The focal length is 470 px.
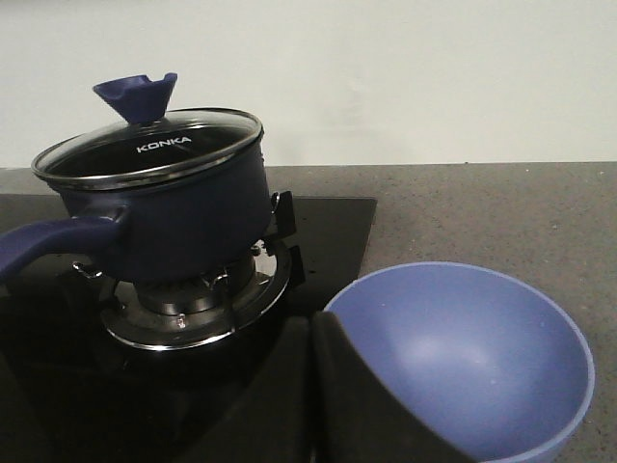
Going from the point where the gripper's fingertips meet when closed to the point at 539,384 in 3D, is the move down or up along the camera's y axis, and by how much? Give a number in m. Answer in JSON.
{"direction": "down", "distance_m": 0.064}

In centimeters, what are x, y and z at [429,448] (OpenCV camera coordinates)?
(1.5, 3.0, 6.3)

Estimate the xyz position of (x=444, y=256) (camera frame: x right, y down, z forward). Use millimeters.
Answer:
(128, 33, 455)

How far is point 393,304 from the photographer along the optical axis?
0.34 m

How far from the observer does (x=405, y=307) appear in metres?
0.34

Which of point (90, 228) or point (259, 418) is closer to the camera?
point (259, 418)

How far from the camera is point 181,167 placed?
31.7cm

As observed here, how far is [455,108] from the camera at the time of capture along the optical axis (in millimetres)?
596

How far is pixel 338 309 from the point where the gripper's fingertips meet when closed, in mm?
195

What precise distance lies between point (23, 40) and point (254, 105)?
0.33 m

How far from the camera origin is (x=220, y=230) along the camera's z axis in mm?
354

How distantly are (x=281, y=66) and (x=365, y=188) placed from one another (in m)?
0.19

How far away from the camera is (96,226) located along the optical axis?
295 mm

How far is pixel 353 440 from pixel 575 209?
50.9 centimetres

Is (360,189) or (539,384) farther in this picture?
(360,189)

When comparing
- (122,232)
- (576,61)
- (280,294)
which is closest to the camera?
(122,232)

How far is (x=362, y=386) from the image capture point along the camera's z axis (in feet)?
0.27

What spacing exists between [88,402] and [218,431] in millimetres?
331

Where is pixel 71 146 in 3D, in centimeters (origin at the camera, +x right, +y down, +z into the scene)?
(-18.9, -5.9, 37.3)

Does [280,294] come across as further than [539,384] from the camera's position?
Yes

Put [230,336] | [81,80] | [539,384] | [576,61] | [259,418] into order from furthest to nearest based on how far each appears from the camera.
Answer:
[81,80] > [576,61] > [230,336] > [539,384] > [259,418]

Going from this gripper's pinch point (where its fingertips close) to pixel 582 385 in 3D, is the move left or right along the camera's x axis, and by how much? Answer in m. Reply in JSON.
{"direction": "right", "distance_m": 0.133}

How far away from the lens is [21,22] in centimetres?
63.4

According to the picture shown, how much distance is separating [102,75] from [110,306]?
0.38 meters

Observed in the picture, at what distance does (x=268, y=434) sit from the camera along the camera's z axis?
0.221ft

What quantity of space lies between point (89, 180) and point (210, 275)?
114 millimetres

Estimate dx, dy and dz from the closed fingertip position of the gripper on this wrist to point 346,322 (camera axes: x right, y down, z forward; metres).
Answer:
(0.022, 0.036, 0.199)
